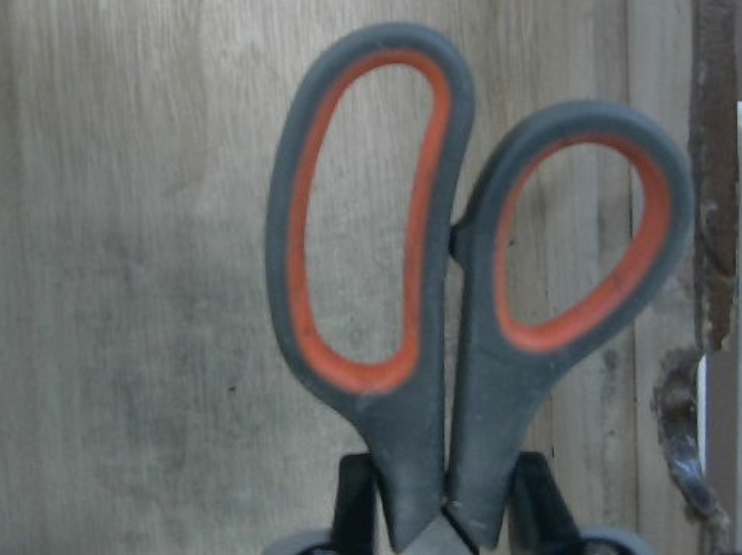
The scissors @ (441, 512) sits 0.013 m from the gripper's fingertips.
